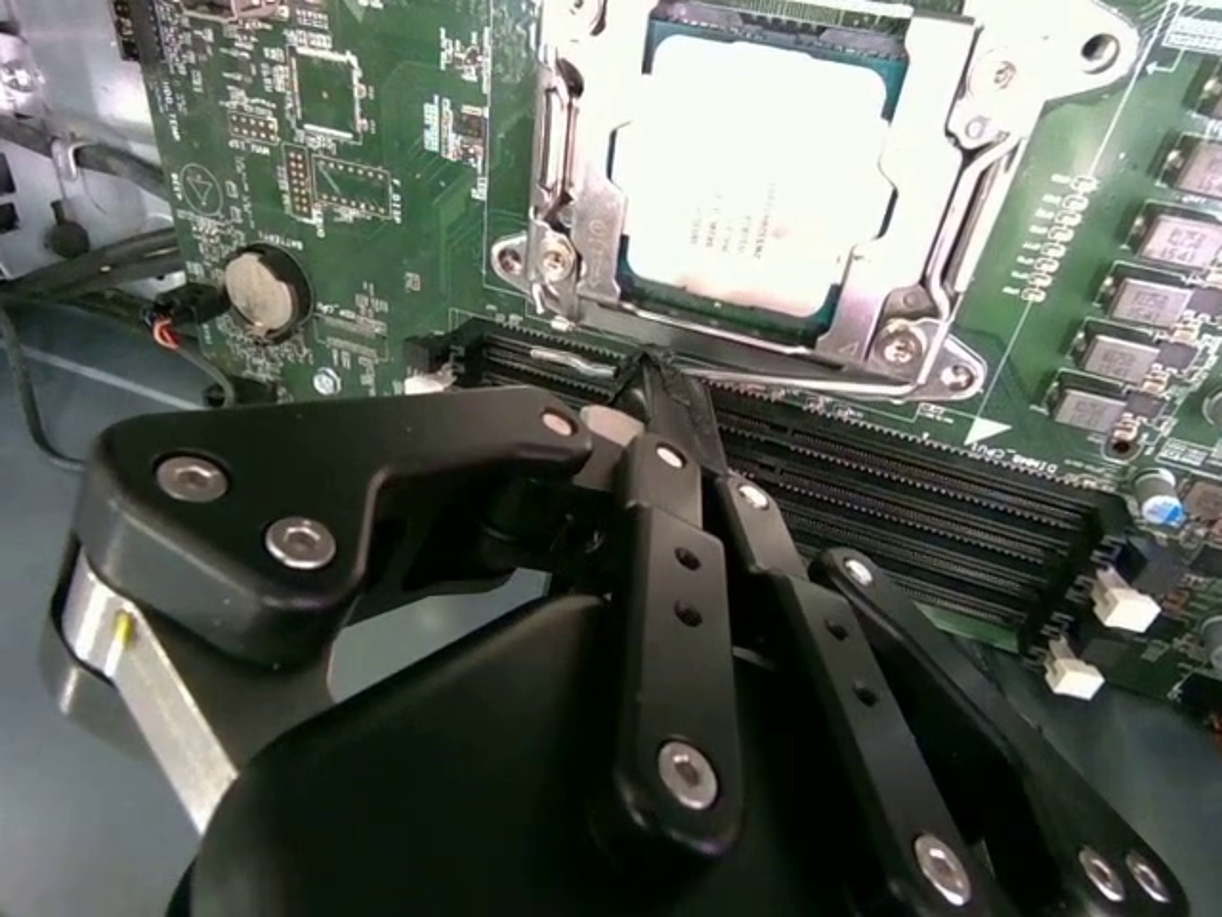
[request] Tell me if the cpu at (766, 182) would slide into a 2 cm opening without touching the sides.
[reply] nope
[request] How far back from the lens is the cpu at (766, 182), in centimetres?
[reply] 13.2 cm
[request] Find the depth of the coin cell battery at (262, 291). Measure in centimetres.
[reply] 18.7 cm
